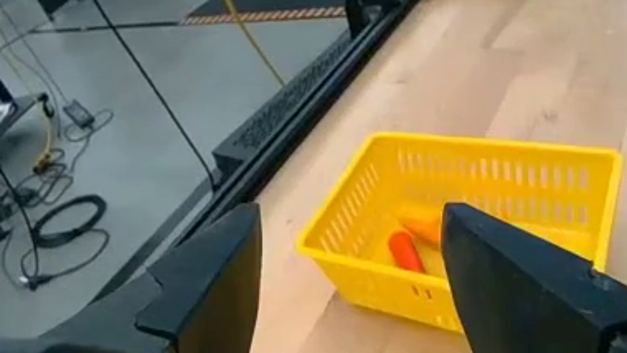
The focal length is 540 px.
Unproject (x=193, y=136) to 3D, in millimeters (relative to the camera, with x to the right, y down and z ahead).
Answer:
(-517, -176, 2297)

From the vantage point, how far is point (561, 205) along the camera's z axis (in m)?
0.317

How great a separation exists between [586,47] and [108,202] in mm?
1958

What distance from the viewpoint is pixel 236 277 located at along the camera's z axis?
8.1 centimetres

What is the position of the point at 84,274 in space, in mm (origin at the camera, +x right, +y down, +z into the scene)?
(-767, 328, 1796)

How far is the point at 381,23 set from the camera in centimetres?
59.9

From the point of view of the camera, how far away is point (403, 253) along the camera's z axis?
1.102ft

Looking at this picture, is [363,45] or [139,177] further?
[139,177]

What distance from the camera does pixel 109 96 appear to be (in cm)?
294.1

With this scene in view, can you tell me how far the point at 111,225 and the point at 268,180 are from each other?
1689 mm

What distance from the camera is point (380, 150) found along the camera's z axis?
0.360 meters

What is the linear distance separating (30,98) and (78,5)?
2307mm

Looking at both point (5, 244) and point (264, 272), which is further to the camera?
point (5, 244)

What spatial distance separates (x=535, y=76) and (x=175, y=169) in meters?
1.843

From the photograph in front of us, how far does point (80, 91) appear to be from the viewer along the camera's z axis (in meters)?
3.147

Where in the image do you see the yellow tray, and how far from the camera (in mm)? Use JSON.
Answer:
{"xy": [499, 192], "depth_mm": 334}

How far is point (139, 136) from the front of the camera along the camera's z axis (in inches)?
96.97

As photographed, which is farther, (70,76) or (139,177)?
(70,76)
